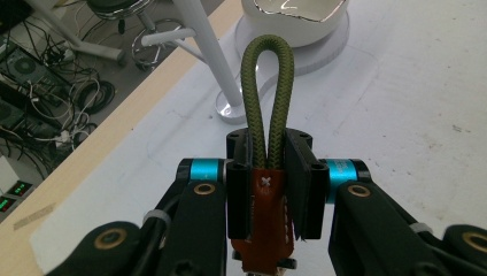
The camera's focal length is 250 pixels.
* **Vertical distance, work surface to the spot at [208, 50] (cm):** 11
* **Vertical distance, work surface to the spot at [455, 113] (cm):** 0
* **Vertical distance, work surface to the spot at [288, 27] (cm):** 7
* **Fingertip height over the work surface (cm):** 17
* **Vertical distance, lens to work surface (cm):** 27
